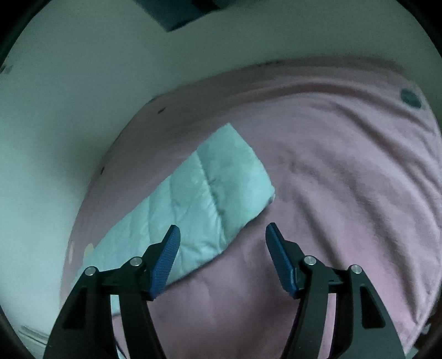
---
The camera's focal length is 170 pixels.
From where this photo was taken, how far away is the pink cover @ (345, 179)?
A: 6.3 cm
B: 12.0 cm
B
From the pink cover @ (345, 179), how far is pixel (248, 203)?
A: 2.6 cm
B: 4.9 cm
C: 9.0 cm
C
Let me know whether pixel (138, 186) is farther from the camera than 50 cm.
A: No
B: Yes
A
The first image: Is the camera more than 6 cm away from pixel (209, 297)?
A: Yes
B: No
A
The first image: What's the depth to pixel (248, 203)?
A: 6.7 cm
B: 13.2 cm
B
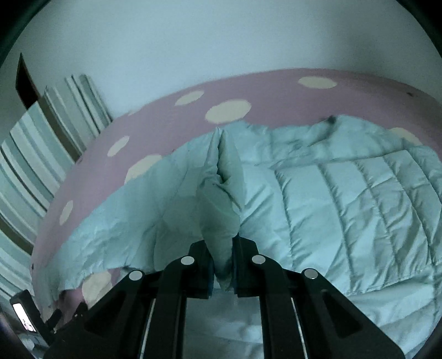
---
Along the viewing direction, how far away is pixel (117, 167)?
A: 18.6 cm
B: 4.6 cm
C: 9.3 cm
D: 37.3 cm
D
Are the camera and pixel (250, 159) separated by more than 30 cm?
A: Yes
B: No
B
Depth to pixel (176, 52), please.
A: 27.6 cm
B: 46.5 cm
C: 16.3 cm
B
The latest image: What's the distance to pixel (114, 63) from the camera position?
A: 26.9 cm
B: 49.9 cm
B
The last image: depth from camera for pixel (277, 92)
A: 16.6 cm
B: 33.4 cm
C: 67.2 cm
B
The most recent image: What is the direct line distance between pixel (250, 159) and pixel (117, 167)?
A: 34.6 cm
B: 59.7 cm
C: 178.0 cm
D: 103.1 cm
A
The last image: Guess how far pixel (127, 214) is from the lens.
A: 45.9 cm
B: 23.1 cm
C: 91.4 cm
B
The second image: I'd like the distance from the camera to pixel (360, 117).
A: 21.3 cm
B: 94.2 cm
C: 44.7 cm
A
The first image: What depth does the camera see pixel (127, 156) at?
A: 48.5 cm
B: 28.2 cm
A
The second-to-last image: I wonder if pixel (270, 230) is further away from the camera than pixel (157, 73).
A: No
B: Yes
A
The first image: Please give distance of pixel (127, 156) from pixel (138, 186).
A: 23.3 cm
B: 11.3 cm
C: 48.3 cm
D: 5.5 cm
A
